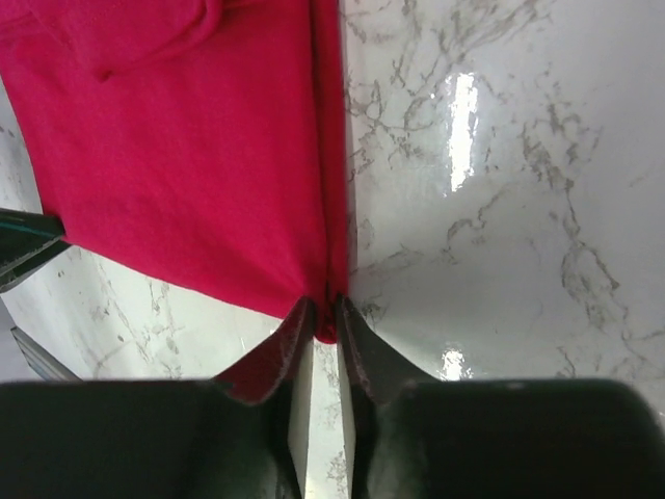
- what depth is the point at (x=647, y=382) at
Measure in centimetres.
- 9.8 cm
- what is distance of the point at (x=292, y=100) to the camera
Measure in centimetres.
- 11.8 cm
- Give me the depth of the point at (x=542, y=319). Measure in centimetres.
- 10.8 cm
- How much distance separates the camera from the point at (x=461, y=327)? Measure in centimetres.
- 12.4 cm
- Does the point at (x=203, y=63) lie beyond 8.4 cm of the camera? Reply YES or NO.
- YES
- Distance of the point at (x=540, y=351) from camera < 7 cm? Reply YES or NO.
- NO
